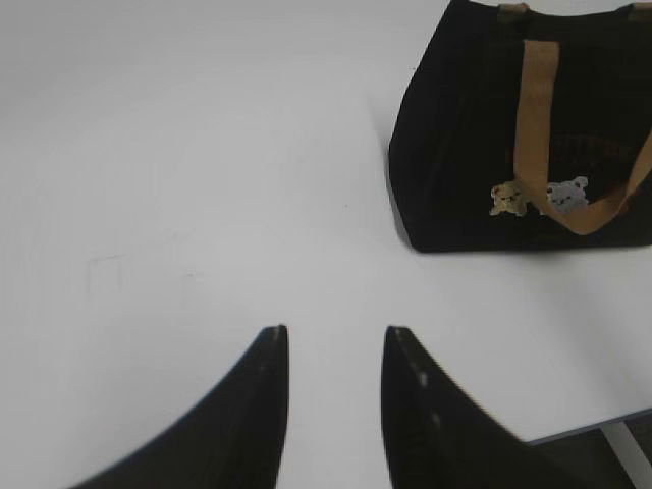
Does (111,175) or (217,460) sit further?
(111,175)

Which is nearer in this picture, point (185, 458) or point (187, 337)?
point (185, 458)

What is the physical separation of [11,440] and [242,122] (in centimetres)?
37.7

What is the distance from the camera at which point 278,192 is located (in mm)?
501

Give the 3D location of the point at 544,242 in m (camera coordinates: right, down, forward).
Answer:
(0.193, 0.013, 0.444)

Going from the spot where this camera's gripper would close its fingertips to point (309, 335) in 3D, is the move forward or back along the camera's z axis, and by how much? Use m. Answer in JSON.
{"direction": "forward", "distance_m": 0.269}

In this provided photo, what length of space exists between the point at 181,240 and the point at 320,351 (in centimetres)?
16.7

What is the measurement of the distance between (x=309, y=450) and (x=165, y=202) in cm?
27.3

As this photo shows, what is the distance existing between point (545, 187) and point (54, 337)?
39.8 centimetres

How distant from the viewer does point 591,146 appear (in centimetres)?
40.6

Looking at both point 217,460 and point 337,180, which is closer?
point 217,460

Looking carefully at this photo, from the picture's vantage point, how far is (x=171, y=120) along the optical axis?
0.577 meters

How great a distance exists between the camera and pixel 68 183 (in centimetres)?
49.8

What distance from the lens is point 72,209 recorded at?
0.476 meters

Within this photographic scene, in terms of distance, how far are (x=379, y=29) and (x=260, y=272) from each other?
48.2 centimetres

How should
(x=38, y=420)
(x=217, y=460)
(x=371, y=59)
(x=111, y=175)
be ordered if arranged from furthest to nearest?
(x=371, y=59)
(x=111, y=175)
(x=38, y=420)
(x=217, y=460)

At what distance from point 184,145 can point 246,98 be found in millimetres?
111

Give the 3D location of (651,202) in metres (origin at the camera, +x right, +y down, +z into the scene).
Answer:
(0.275, -0.022, 0.428)

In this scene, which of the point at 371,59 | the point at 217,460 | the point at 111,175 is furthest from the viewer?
the point at 371,59

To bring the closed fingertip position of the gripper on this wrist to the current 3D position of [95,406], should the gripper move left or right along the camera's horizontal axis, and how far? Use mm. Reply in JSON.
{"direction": "left", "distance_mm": 161}

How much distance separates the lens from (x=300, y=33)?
2.411 feet

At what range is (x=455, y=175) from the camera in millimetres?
416

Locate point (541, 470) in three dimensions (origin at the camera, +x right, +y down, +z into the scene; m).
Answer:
(0.028, 0.032, 0.066)

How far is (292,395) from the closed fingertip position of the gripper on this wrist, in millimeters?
251

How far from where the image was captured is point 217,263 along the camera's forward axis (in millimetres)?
436

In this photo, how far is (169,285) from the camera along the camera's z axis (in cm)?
41.7

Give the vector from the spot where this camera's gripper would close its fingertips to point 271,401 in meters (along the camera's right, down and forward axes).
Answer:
(-0.013, -0.004, -0.028)
